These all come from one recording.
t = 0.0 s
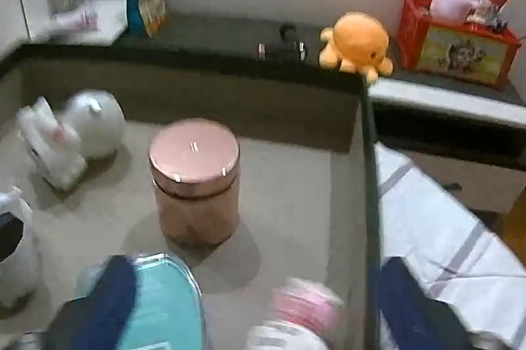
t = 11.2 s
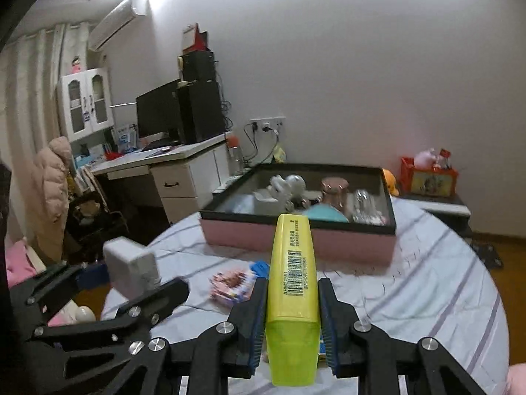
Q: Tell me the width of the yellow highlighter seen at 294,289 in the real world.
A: My estimate is 2.4 centimeters.
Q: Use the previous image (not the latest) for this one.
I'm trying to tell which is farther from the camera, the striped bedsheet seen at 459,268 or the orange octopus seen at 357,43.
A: The orange octopus is the farther one.
